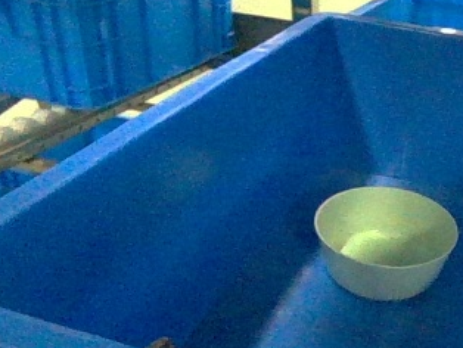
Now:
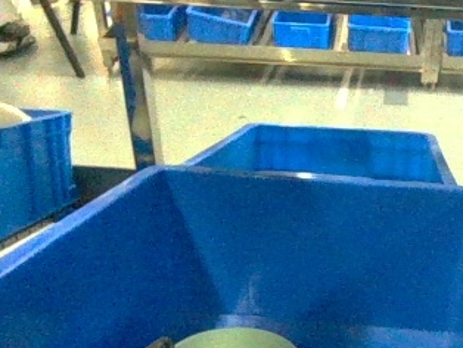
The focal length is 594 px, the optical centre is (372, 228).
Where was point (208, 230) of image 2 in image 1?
[370, 86]
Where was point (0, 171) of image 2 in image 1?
[170, 11]
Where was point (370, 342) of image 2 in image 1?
out of view
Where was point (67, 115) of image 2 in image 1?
out of view
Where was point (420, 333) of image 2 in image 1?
out of view
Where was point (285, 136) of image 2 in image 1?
out of view
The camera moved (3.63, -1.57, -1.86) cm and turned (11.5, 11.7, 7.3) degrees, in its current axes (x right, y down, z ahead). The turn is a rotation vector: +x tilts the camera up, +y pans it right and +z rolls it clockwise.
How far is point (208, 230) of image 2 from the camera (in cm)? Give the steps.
Same point in image 1: (370, 86)
Lens distortion: small
With the camera's turn undone = (370, 86) rotated by (-11.5, -11.7, -7.3) degrees = (238, 215)
Parallax in x = 238 - 208 = 30 px
Pixels from centre = 238 - 372 = -134 px
Depth = (focal length × move right - pixels from centre × move ahead) / parallax = (594 × 3.63 - (-134) × (-1.86)) / 30 = (2156.22 - 249.24) / 30 = 1906.98 / 30 = 63.6 cm
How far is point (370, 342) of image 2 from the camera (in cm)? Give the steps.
Same point in image 1: out of view, so can't triangulate
Depth ≈ 62.9 cm
